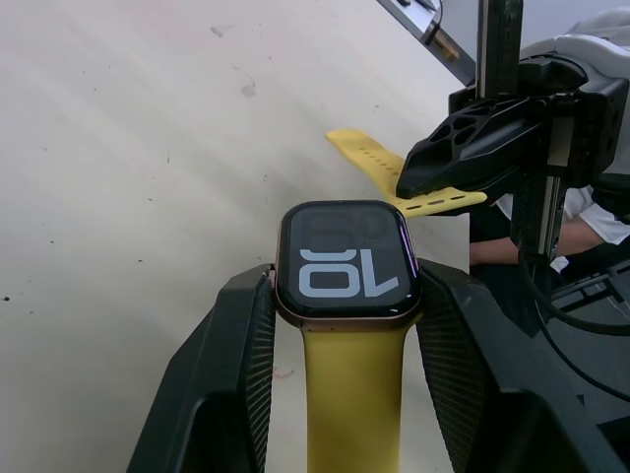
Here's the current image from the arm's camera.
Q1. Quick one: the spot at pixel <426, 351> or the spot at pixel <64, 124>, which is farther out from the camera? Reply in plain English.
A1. The spot at pixel <64, 124>, it's more distant.

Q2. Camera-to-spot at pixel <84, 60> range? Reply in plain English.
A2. The depth is 7.0 inches.

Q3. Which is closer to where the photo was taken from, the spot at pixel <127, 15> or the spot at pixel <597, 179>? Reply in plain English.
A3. The nearer one is the spot at pixel <597, 179>.

